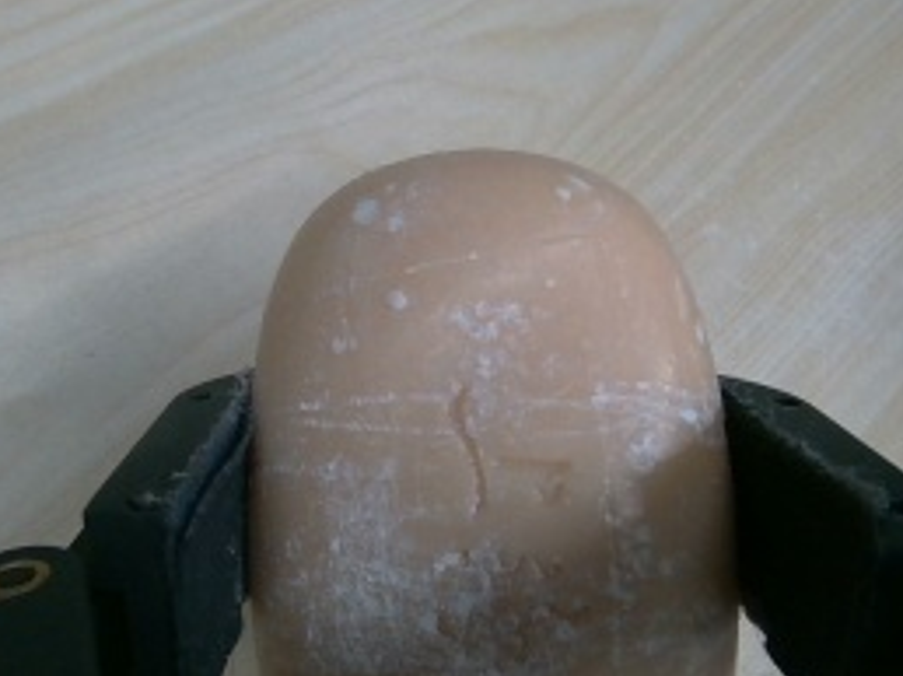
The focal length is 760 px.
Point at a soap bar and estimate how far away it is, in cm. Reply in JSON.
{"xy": [495, 583], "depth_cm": 7.5}
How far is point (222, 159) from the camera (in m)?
0.17
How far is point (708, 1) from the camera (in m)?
0.24
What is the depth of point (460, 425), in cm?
7.7
